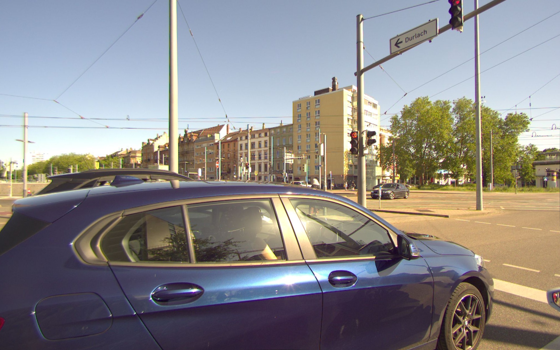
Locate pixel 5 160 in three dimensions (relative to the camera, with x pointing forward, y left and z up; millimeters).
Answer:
(26513, 25087, 1299)

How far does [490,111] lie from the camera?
2822 inches

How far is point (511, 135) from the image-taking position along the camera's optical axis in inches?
2626

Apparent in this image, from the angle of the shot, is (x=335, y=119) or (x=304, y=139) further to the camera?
(x=304, y=139)

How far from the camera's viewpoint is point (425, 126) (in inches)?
2319

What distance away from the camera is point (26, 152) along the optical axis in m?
25.4

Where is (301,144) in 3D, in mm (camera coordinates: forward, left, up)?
(75797, -5811, 7747)

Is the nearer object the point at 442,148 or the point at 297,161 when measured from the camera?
the point at 442,148

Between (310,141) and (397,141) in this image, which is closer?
(397,141)

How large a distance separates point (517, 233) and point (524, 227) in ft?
5.40

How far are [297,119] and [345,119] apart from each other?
539 inches

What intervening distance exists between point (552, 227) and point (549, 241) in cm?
302

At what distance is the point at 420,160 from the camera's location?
62266 millimetres

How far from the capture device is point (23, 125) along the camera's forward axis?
997 inches

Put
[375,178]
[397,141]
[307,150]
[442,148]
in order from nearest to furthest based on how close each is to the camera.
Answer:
[375,178]
[442,148]
[397,141]
[307,150]

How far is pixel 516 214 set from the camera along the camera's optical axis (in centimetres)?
1225

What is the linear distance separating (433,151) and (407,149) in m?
12.4

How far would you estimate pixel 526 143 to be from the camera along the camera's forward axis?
64.5m

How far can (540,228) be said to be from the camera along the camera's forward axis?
891cm

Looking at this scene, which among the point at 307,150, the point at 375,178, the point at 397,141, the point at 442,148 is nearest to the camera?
the point at 375,178

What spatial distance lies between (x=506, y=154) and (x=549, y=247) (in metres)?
72.7

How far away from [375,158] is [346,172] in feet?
24.1

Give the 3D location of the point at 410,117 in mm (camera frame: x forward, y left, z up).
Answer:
(68930, -31380, 13249)
